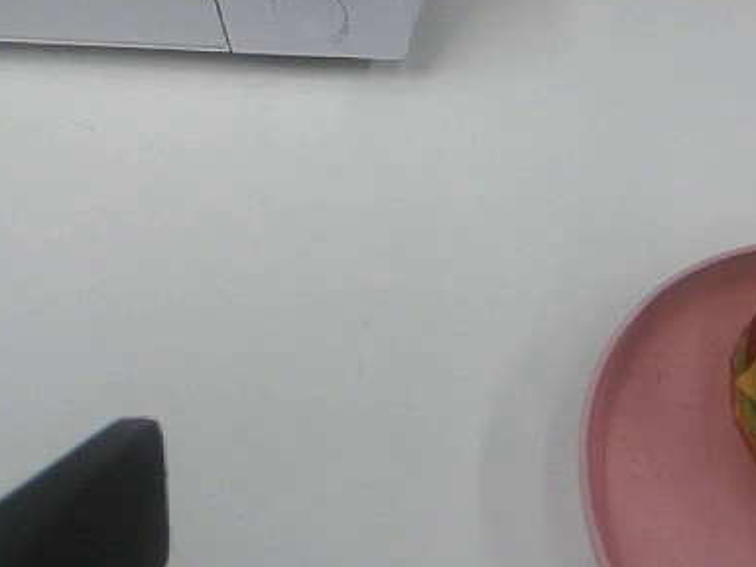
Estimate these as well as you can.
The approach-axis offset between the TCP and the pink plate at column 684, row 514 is 19.8 centimeters.
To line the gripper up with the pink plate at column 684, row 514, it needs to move 7.6 centimeters to the right.
